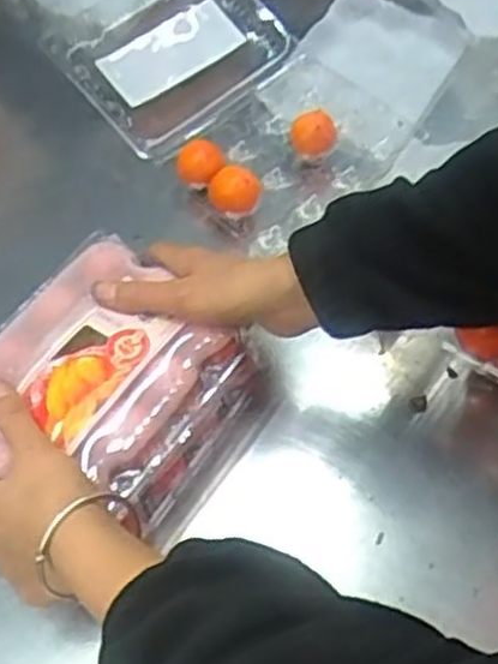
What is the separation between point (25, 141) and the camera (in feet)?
2.74

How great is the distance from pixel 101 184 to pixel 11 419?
34.1cm

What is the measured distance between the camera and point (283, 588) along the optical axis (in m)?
0.36

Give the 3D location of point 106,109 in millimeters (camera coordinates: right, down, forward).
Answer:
(-130, -204, 785)

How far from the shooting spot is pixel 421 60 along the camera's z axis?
0.84 meters

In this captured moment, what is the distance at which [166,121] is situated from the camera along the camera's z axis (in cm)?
81.1

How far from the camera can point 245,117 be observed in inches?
30.72

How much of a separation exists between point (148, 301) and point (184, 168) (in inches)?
8.74

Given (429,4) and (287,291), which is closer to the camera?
(287,291)

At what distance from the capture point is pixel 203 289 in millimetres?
545

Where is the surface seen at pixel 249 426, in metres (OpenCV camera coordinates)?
(0.000, 0.071, 0.626)

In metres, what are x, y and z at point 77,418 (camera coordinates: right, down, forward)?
(-0.106, 0.054, 0.528)

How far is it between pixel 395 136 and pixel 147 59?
0.24 metres

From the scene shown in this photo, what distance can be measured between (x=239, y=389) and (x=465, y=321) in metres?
0.18

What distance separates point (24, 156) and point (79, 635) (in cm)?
47.3

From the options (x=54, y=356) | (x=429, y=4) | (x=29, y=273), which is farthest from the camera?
(x=429, y=4)

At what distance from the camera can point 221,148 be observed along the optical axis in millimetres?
773

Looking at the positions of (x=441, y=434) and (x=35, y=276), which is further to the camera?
(x=35, y=276)

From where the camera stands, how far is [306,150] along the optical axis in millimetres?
750

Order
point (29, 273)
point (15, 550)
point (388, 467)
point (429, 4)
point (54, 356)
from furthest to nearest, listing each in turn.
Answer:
1. point (429, 4)
2. point (29, 273)
3. point (388, 467)
4. point (54, 356)
5. point (15, 550)

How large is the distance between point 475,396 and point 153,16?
49.0 cm

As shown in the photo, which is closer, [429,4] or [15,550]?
[15,550]

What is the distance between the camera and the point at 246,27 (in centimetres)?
85.2
